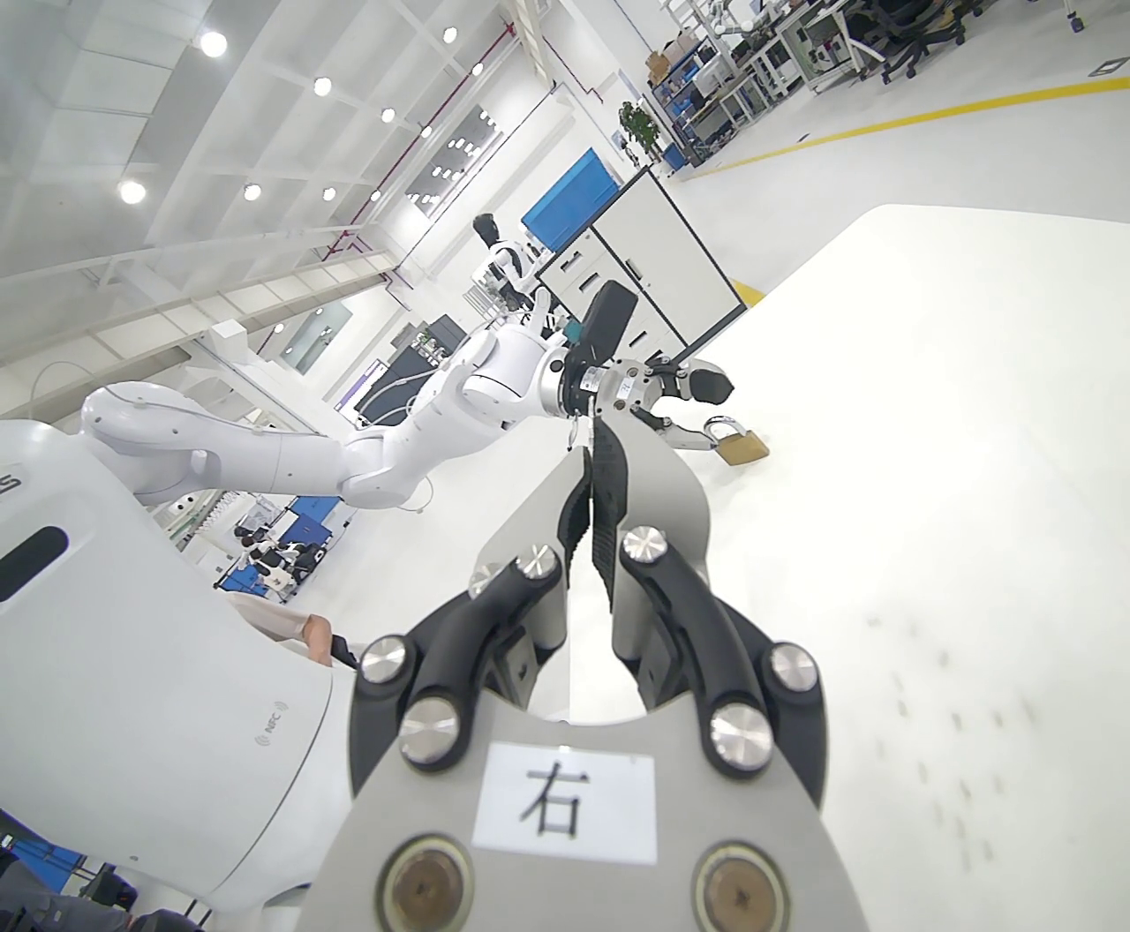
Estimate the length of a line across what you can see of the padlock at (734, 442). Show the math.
Physical span ≈ 5.9 cm
Endpoints: (710, 418), (753, 461)
Span in pixels = √((753 − 710)² + (461 − 418)²) = 61 px
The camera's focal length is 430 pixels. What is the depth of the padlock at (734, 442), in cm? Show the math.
Depth = focal length × physical span ÷ span in pixels = 430 × 5.9 ÷ 61 = 41.6 cm
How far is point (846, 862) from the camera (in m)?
0.179
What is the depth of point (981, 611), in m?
0.205
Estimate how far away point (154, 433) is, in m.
0.464
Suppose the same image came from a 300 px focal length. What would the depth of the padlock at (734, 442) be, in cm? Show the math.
Depth = focal length × physical span ÷ span in pixels = 300 × 5.9 ÷ 61 = 29.0 cm
